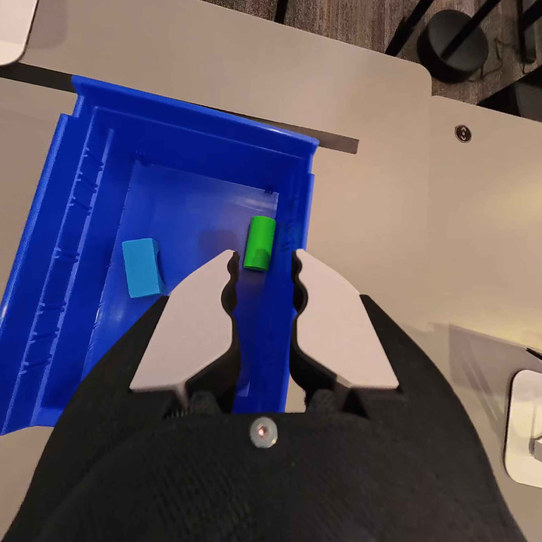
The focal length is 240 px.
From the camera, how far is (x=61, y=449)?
0.051m

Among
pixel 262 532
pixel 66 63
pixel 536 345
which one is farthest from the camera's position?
pixel 536 345

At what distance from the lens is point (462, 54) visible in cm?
127.3

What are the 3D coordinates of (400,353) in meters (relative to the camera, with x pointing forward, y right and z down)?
(0.073, 0.039, 0.025)

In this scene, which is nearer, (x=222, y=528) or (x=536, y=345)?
(x=222, y=528)

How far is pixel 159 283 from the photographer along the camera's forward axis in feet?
0.822

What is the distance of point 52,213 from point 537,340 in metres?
0.684

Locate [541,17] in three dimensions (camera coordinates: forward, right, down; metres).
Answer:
(1.496, 1.710, -1.607)

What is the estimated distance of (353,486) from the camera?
4.4 centimetres

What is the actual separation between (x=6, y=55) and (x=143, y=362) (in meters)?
0.437

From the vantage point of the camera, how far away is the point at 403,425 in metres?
0.056

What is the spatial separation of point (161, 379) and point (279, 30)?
1.559 ft

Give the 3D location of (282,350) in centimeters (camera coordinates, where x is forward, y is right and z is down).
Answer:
(20.9, 1.0, 6.8)

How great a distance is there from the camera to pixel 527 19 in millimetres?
1402

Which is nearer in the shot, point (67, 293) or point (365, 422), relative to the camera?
point (365, 422)

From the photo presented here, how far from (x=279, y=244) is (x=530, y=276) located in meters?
0.472

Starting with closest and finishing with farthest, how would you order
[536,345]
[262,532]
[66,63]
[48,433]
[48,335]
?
1. [262,532]
2. [48,335]
3. [48,433]
4. [66,63]
5. [536,345]

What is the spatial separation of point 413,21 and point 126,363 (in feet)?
2.727

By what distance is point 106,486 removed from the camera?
4.3cm

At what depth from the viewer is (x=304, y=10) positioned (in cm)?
119.4

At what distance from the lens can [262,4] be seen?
45.47 inches

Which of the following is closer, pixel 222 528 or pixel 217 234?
pixel 222 528

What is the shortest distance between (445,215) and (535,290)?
209 mm
